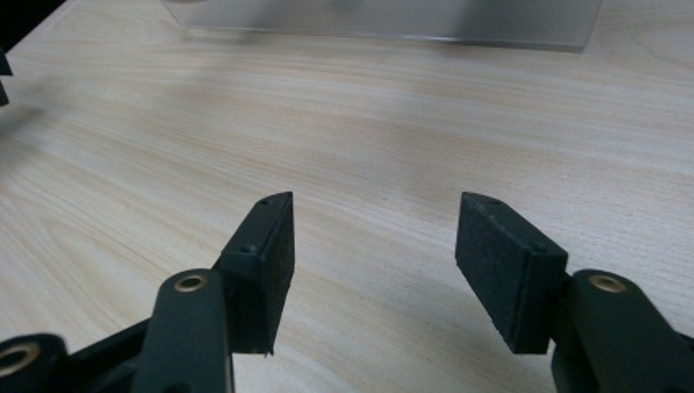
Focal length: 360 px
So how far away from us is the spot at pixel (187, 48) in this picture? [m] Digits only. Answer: 0.279
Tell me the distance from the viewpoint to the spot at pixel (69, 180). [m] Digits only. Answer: 0.238
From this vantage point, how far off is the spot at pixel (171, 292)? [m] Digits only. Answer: 0.065
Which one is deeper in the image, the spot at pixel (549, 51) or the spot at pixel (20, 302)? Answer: spot at pixel (20, 302)
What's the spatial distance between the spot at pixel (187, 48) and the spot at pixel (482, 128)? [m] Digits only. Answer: 0.239
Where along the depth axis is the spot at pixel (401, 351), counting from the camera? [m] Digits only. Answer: 0.121
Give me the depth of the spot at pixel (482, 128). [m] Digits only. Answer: 0.155
